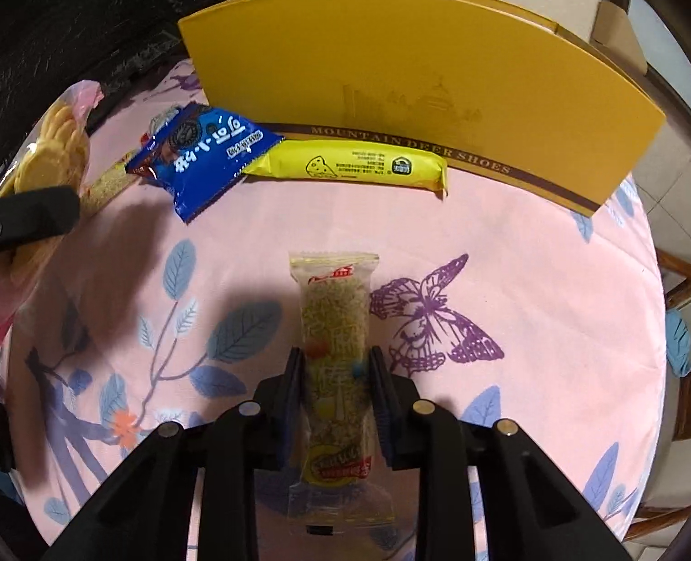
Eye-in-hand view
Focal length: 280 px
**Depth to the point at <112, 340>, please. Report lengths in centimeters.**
Approximately 13.7 centimeters.

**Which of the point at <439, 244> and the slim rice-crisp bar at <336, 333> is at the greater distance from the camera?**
It would be the point at <439, 244>.

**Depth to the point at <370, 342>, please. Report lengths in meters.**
Estimated at 0.135 meters.

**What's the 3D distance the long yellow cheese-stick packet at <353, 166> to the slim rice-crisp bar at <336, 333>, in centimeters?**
Straight line: 10.5 centimeters.

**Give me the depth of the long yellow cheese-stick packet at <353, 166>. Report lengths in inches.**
Maybe 6.4 inches.

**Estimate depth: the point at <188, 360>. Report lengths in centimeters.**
I'd say 13.2 centimeters.

